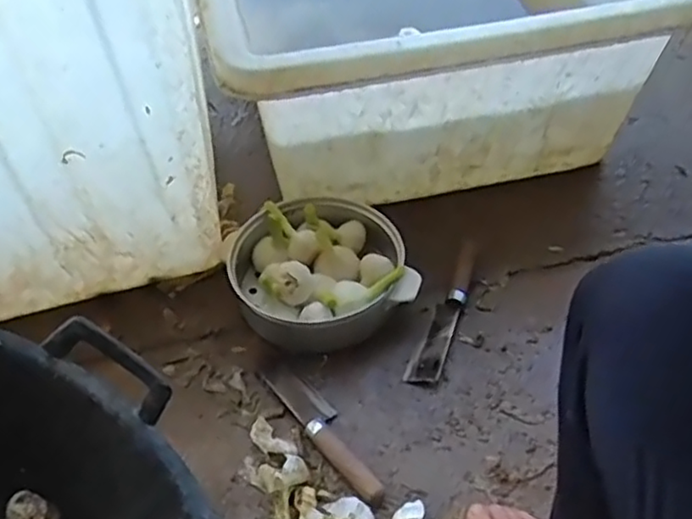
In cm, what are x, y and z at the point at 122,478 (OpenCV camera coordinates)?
(-23.2, 22.8, 68.4)

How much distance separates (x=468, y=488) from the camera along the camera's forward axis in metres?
0.751

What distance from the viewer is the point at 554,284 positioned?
0.925 m

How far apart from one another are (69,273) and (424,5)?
0.806m

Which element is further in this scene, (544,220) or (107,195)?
(544,220)

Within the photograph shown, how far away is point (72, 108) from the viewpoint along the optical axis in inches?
27.43

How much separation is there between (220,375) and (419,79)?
0.438 meters

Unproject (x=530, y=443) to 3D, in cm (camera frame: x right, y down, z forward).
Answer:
(21.5, 21.6, 78.6)

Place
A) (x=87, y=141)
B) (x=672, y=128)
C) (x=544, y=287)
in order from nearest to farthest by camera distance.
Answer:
(x=87, y=141), (x=544, y=287), (x=672, y=128)

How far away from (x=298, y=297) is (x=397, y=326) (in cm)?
14.3

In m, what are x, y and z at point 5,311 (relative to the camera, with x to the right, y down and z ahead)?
(-0.460, 0.071, 0.887)

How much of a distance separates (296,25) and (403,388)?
92.4cm

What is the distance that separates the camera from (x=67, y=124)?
0.708 m

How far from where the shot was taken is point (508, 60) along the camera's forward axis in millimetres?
769

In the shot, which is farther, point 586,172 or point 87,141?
point 586,172

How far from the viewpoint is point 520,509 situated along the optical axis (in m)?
0.732

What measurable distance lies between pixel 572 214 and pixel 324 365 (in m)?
0.423

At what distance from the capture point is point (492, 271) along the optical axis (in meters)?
0.943

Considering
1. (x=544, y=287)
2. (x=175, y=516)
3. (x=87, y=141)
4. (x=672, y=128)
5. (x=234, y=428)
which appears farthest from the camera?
(x=672, y=128)

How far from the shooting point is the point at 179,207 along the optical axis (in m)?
0.843

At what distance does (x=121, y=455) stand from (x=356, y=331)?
1.060 feet

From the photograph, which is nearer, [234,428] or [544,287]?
[234,428]

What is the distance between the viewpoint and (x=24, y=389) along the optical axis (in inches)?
25.67
